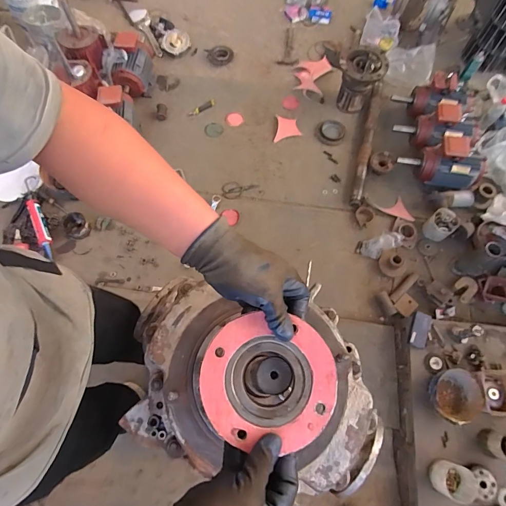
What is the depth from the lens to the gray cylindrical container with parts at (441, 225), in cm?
155.4
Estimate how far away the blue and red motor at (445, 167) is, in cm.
162.1
